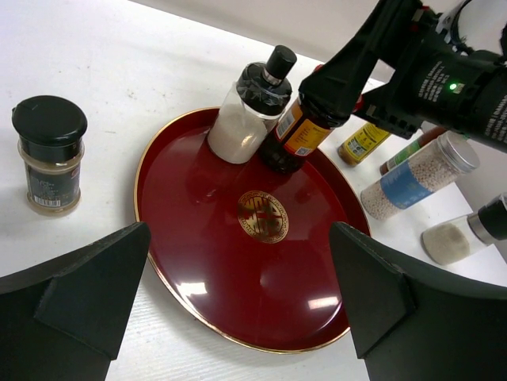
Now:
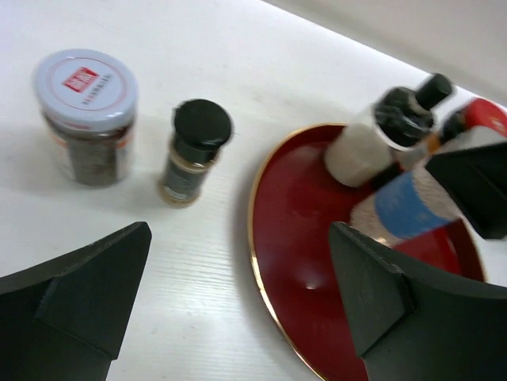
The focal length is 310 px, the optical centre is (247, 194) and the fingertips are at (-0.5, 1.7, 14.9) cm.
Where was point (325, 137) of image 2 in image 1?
[205, 122]
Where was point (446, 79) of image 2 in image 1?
[289, 50]
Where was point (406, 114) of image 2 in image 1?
[264, 86]
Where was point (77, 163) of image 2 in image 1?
out of view
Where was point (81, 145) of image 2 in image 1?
out of view
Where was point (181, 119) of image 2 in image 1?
[22, 118]
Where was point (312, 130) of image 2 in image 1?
[189, 117]
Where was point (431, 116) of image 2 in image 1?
[286, 84]
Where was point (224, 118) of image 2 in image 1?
[72, 109]
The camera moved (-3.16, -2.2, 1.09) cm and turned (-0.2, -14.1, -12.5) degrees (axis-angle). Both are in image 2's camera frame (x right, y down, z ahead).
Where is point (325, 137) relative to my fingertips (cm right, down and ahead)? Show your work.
Match in image 1: (205, 122)
Lens distortion: small
With the camera's turn undone = (205, 122) rotated by (0.2, 14.1, 12.5) degrees = (298, 122)
Disparity in x = 298 − 325 = -27 px
Pixels from centre = 298 − 247 = 51 px
Depth = (focal length × move right − pixels from centre × move ahead) / disparity = (310 × (-3.16) − 51 × 1.09) / (-27) = (-979.6 − 55.59) / (-27) = -1035.19 / (-27) = 38.3 cm
Right of the camera = (x − centre x) × depth / focal length = (325 − 247) × 38.3 / 310 = 9.6 cm
Down from the camera = (y − centre y) × depth / focal length = (137 − 194) × 38.3 / 310 = -7.0 cm
Offset = (right, down, depth) − fingertips = (9.6, -7.0, 38.3) − (-0.5, 1.7, 14.9) = (10.1, -8.7, 23.4) cm
Between the fingers? no
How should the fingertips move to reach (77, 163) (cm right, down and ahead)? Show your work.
Match in image 1: out of view, so can't triangulate
Depth ≈ 23.2 cm
Right of the camera ≈ -12.9 cm
Down from the camera ≈ -2.3 cm
Offset = (right, down, depth) − fingertips = (-12.9, -2.3, 23.2) − (-0.5, 1.7, 14.9) = (-12.4, -4.0, 8.3) cm
Between the fingers? no
